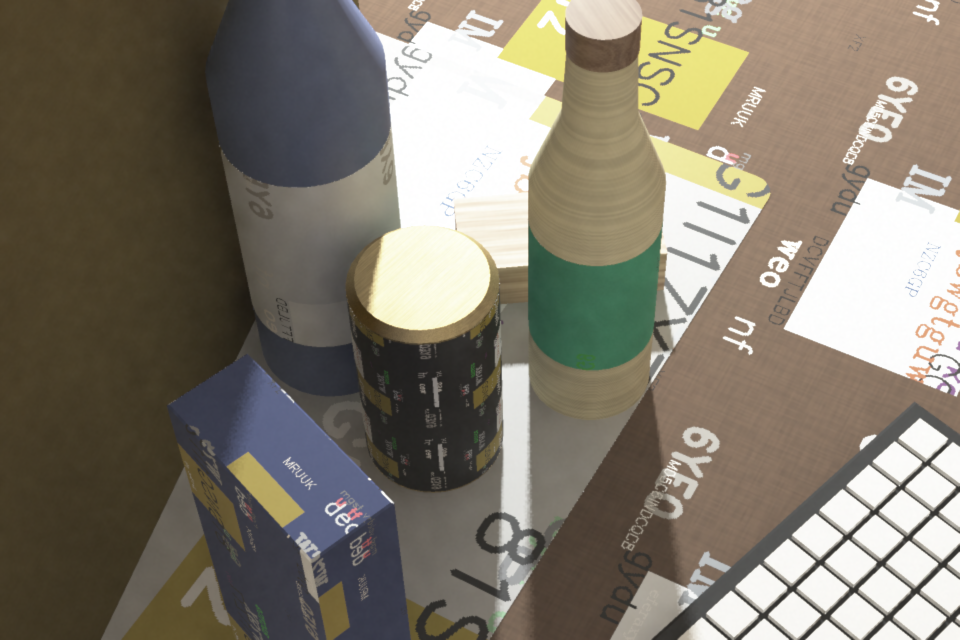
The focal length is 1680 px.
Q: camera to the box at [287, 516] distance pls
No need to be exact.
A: 57 centimeters.
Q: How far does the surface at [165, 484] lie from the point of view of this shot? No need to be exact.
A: 78 centimeters.
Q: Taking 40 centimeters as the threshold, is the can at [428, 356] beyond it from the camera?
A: Yes.
